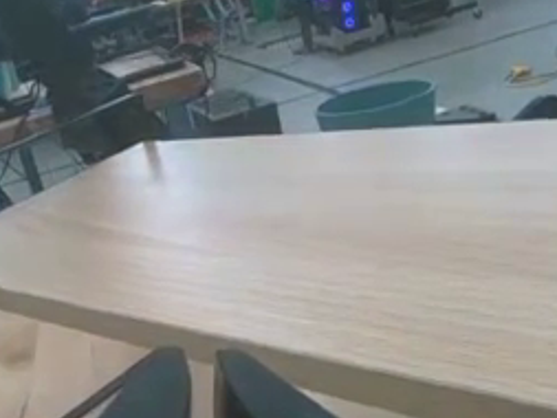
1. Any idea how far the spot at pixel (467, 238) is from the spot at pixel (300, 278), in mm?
about 54 millimetres
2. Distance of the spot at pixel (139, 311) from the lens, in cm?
about 23.0 centimetres
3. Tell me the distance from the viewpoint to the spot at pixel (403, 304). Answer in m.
about 0.207 metres
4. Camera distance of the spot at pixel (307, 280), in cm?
about 23.4 centimetres
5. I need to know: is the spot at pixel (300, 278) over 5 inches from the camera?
yes
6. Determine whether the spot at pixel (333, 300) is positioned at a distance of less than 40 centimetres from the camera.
yes
